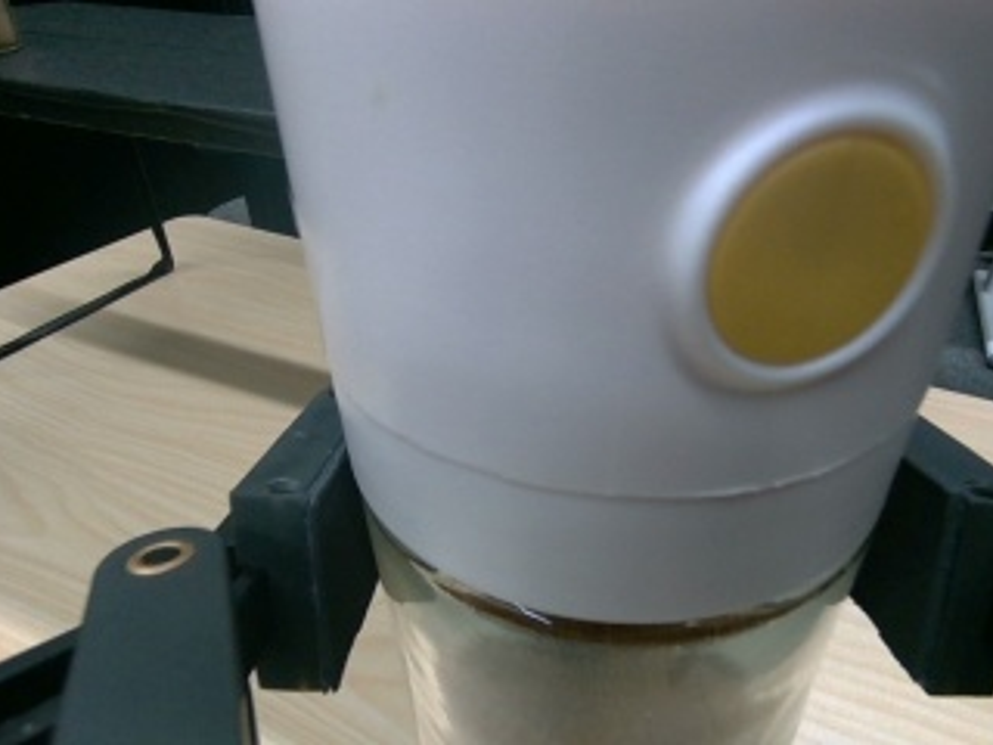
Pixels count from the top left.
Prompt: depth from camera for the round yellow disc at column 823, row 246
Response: 4.6 cm.

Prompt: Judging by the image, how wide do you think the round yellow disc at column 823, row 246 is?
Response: 1.8 cm.

